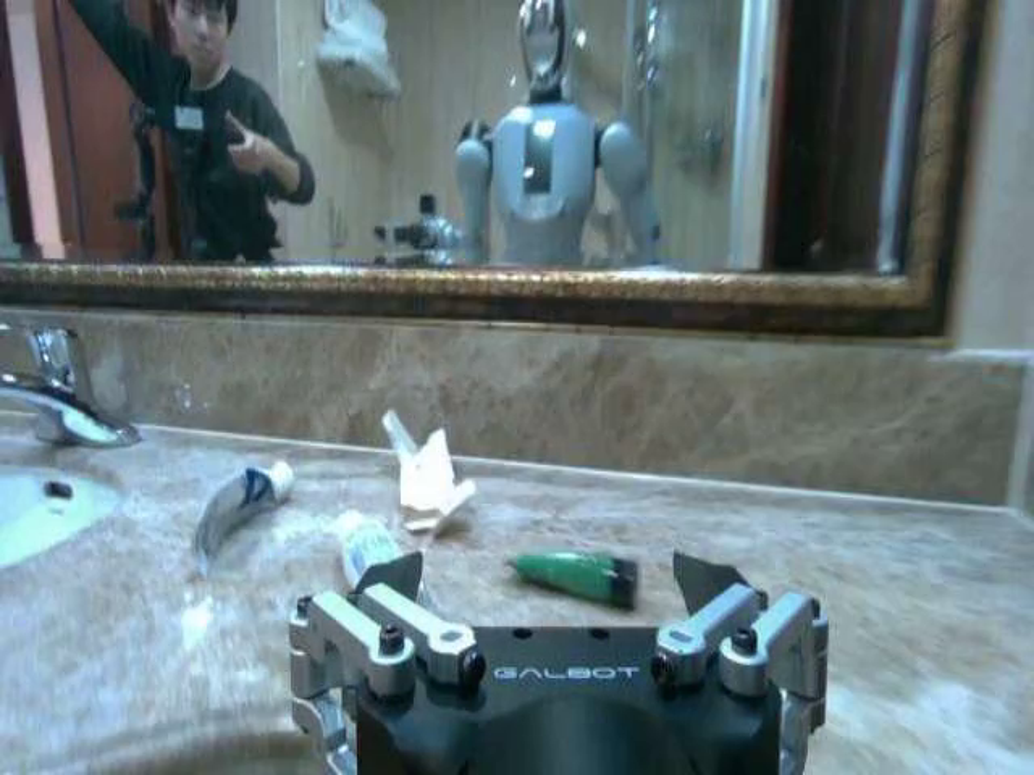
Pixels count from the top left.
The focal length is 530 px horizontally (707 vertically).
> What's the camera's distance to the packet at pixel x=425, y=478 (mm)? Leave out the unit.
540
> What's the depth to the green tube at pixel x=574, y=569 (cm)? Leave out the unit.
39.2
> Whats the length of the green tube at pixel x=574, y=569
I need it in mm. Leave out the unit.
94
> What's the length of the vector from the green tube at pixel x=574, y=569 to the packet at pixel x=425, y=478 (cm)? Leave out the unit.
20.4
